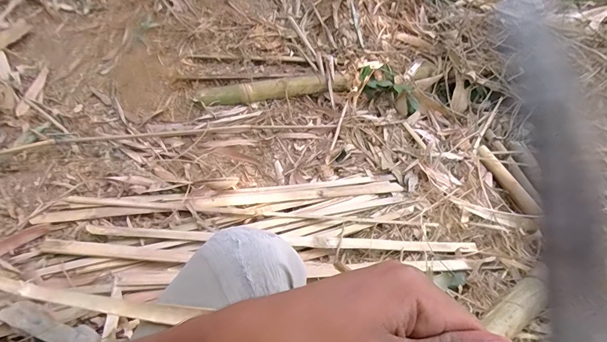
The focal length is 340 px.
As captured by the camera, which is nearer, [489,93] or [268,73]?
[268,73]

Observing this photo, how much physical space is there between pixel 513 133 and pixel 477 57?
1.070 feet

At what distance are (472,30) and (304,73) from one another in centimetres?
73.1

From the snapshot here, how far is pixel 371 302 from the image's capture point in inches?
6.38

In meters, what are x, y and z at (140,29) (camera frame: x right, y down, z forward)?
(-0.531, -0.460, 1.122)

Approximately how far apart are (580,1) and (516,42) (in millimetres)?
605

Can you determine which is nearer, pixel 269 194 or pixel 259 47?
pixel 269 194

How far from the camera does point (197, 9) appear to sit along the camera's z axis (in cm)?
115.7

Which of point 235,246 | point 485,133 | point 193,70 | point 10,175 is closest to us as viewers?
point 235,246

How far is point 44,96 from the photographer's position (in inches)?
37.74

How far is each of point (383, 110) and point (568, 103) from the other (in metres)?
0.795

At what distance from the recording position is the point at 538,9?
5.539 ft

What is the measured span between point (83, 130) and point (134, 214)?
0.325 meters

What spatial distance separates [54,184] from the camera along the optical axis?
805 millimetres

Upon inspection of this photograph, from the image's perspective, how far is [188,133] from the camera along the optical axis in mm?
998

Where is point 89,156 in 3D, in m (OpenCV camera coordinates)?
(-0.550, -0.036, 0.888)

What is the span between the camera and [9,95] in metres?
0.922

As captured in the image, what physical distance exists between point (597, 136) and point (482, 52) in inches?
21.26

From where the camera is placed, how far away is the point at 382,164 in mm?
1108

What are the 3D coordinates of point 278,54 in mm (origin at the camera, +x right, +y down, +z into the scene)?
(-83, -389, 1154)

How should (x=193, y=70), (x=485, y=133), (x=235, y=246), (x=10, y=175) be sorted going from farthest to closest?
1. (x=485, y=133)
2. (x=193, y=70)
3. (x=10, y=175)
4. (x=235, y=246)

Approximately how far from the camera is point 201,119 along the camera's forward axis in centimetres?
104.2

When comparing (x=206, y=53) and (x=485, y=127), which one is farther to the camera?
(x=485, y=127)
